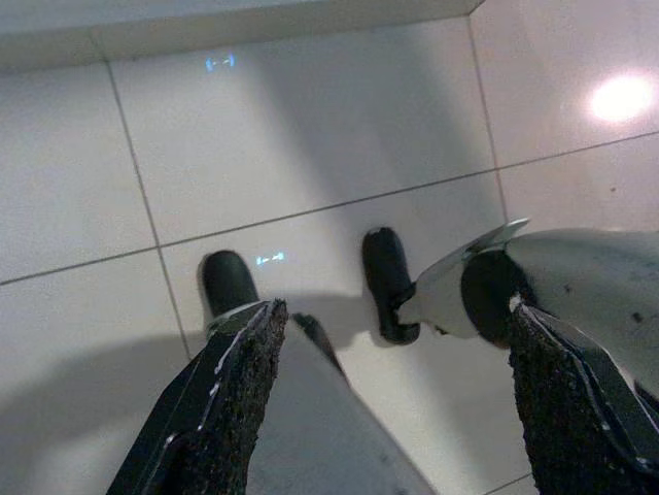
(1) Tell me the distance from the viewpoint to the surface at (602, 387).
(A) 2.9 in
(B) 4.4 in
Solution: A
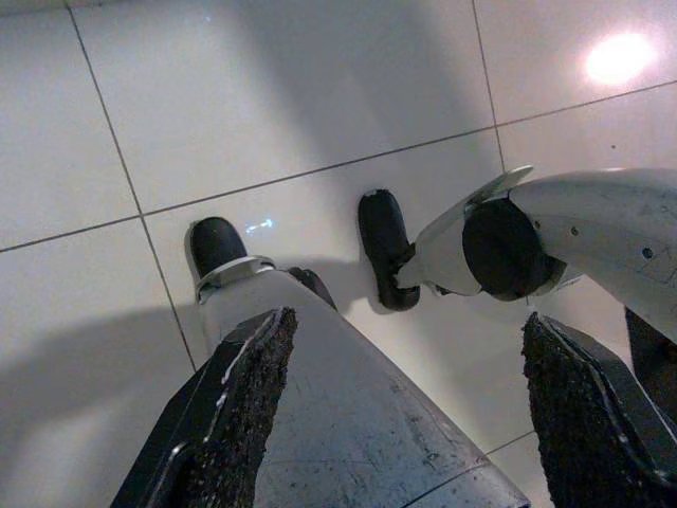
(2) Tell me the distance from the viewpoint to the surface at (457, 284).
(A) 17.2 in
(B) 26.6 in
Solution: A
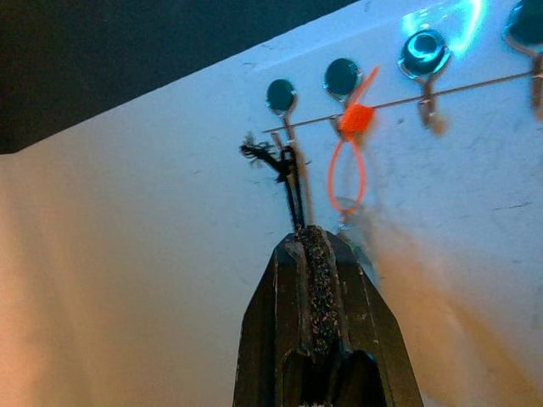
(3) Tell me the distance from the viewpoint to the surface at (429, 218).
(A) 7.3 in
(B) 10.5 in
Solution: A
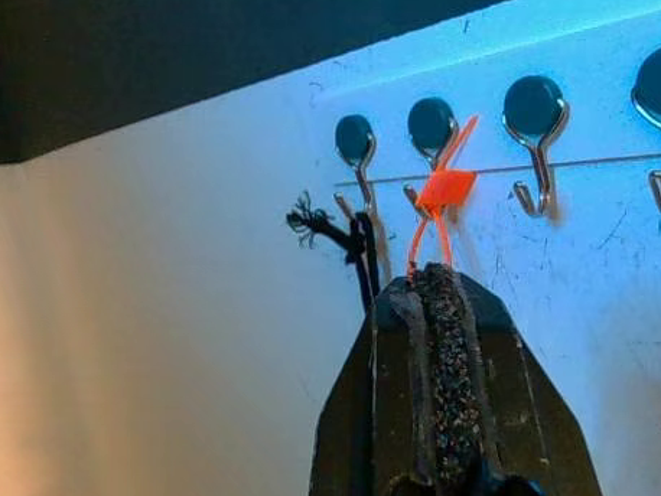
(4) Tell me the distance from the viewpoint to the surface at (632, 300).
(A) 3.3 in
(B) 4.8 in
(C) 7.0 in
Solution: C
